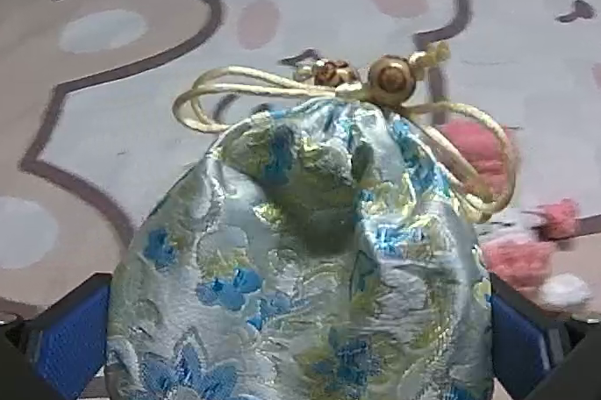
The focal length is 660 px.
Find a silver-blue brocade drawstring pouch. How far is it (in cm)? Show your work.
Position in the image: (304, 297)
Opposite edges: (124, 255), (480, 255)
Size in pixels = 480 - 124 = 356 px
Actual size ≈ 7.6 cm
Distance = focal length * actual size / size in pixels = 660 * 7.6 / 356 = 14.1 cm
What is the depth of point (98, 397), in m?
0.29
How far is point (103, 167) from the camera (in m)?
0.38
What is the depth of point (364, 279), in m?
0.12
